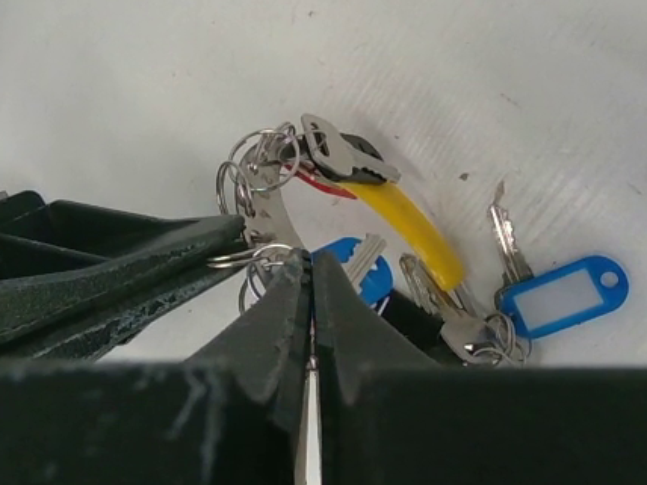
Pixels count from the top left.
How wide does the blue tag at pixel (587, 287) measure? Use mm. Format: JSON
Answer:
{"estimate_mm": 22}
